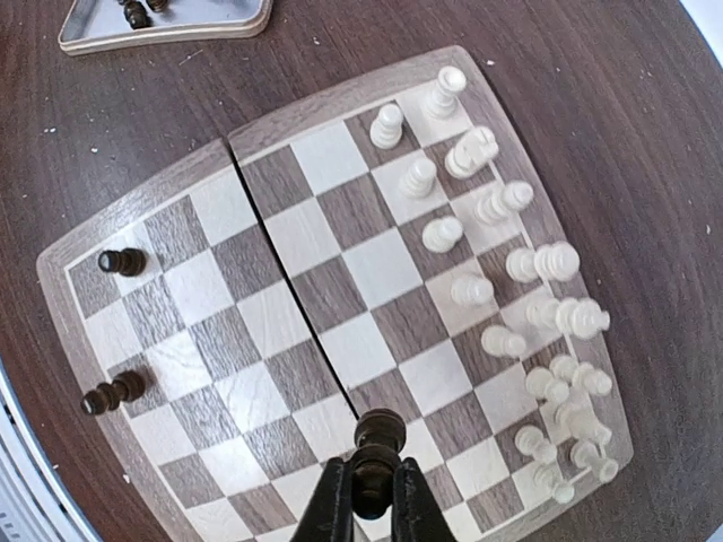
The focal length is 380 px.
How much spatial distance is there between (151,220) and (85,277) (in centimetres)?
5.4

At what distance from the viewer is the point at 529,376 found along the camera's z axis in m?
0.18

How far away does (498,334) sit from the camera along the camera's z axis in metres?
0.18

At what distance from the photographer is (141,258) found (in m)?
0.17

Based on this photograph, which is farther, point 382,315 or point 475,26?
point 475,26

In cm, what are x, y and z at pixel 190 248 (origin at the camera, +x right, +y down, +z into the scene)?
(-8.8, -1.0, 17.8)

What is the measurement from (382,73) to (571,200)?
14.0 cm

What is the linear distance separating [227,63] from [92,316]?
0.17 meters

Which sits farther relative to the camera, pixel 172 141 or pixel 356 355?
pixel 172 141

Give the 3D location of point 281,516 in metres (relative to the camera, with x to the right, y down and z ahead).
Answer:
(-0.047, 0.136, 0.177)

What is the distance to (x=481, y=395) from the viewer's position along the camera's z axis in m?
0.18

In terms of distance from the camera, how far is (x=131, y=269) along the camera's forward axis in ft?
0.55

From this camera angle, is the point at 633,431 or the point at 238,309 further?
the point at 633,431

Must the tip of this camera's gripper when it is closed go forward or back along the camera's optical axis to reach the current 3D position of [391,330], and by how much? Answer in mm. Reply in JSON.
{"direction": "forward", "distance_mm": 91}

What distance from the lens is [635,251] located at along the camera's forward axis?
0.726 ft

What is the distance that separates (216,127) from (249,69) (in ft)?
0.14

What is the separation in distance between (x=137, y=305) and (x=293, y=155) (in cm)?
11.3

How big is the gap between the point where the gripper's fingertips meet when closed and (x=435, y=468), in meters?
0.11

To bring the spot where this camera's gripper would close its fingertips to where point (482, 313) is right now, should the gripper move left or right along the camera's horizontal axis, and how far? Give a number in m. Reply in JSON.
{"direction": "right", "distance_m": 0.057}

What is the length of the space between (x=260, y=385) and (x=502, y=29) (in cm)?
27.0

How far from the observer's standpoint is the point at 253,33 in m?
0.21

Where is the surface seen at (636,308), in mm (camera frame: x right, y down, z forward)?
(187, 28, 220)

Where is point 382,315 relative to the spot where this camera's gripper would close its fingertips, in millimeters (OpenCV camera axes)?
(6, -32, 91)

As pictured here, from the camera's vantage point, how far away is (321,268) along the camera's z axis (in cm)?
18.2

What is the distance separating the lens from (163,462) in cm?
17.4
